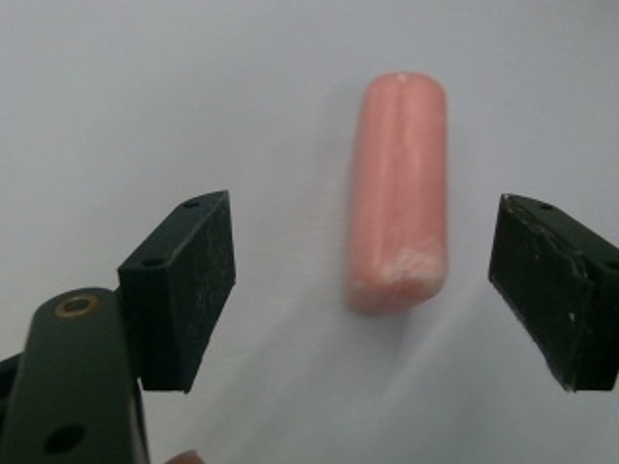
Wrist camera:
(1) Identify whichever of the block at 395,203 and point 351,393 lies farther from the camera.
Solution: point 351,393
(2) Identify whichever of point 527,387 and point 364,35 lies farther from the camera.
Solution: point 364,35
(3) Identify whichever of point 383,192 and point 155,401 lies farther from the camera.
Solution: point 155,401
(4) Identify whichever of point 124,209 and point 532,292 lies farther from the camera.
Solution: point 124,209
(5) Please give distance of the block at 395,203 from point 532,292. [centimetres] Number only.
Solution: 4.9
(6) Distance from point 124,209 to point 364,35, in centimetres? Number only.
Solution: 14.1
